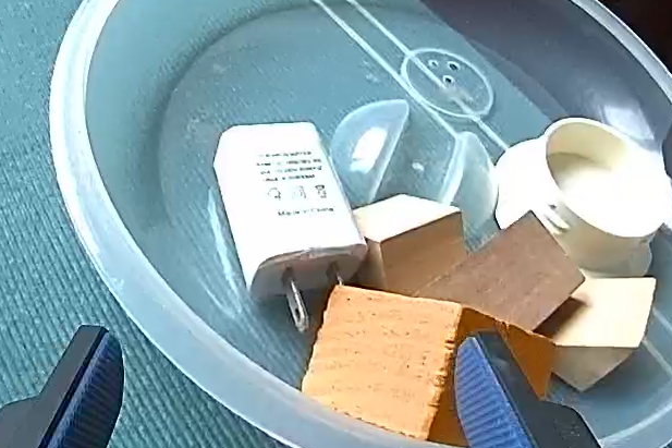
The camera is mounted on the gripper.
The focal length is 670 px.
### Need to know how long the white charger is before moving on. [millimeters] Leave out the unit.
48

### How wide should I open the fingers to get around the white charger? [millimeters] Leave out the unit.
32

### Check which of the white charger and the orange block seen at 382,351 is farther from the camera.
white charger

